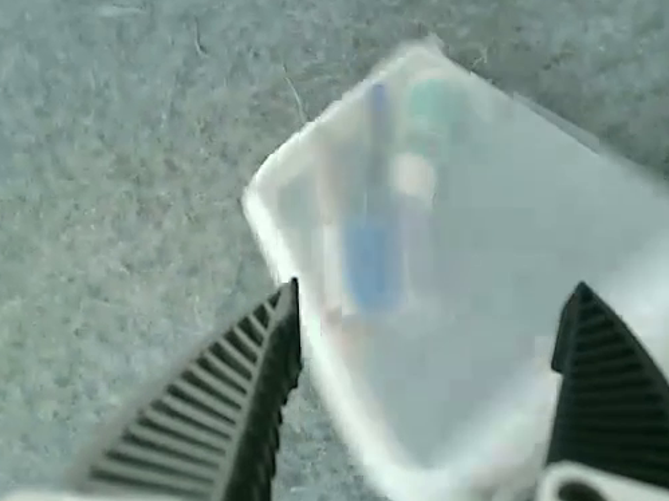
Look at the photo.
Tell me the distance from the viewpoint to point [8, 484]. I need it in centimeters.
32.4
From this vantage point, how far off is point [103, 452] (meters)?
0.087
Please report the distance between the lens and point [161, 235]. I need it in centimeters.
32.4
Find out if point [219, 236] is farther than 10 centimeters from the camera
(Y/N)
Y
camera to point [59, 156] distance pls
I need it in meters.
0.341
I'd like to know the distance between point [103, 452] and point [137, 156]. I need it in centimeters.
26.9
